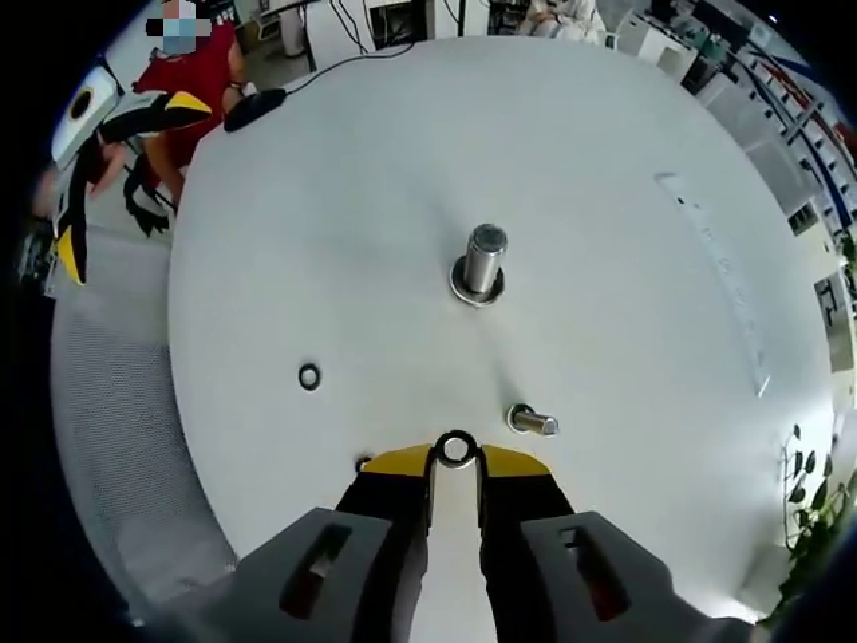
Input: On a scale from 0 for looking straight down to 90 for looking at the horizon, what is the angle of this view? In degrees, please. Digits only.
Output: 15
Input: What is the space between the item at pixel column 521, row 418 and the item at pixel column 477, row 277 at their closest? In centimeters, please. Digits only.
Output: 6.7
